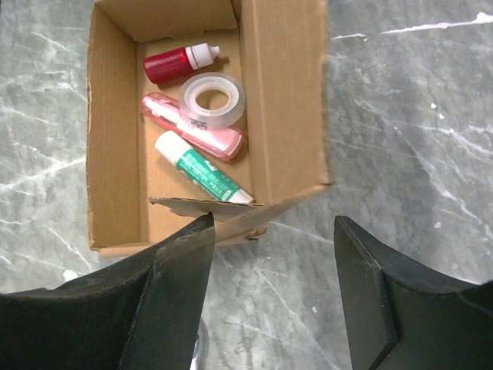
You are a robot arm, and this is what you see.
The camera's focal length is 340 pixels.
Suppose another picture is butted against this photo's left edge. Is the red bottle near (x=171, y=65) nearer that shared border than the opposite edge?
yes

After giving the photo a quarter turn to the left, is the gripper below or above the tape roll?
above

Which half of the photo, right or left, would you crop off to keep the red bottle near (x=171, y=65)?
right

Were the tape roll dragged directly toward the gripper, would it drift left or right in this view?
right

